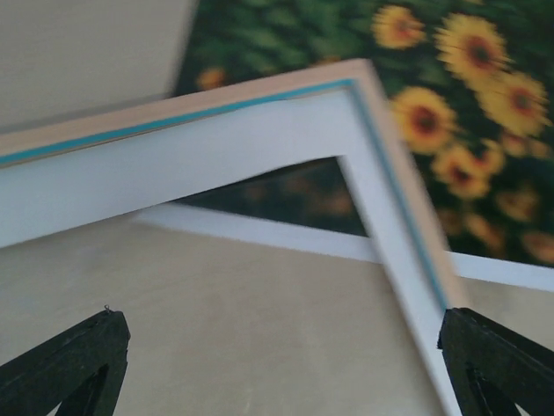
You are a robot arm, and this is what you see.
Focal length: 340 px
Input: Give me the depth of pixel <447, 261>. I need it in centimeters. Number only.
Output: 24.2
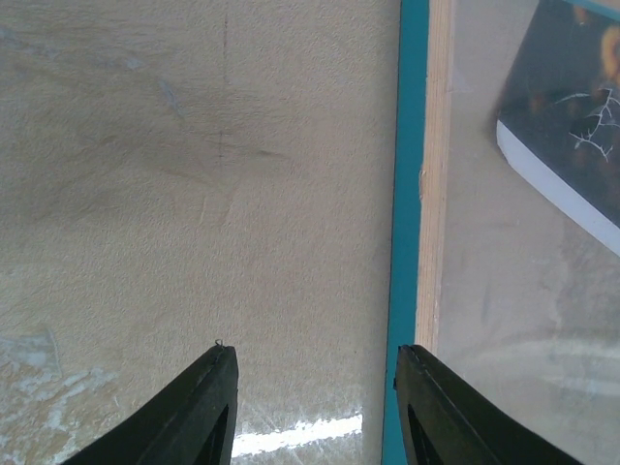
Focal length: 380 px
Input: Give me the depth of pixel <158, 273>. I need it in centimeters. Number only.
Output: 14.1
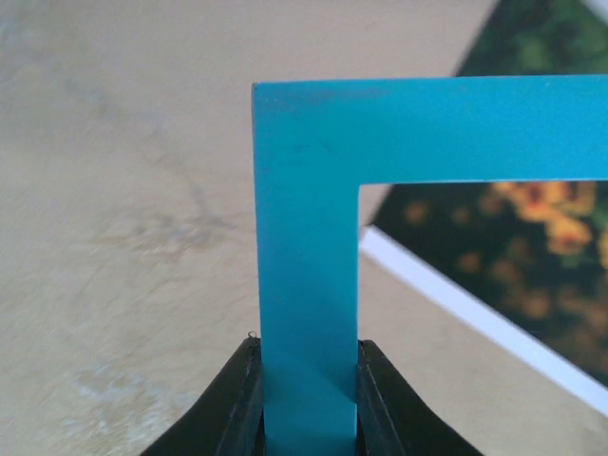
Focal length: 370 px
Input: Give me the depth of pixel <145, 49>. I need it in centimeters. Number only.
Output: 21.2
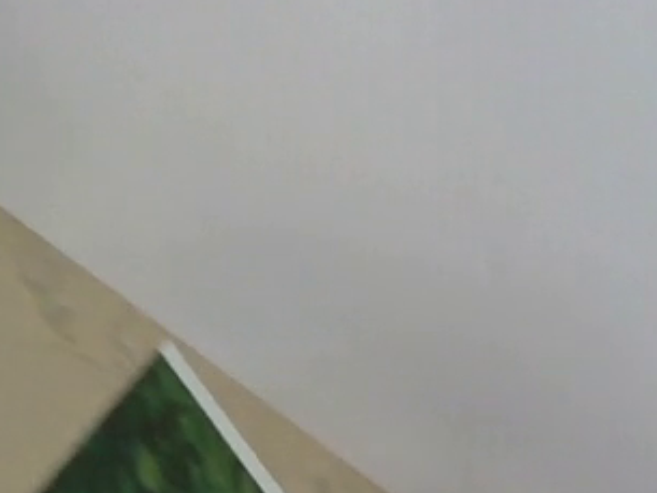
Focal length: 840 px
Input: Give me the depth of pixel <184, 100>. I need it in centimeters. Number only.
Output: 44.9
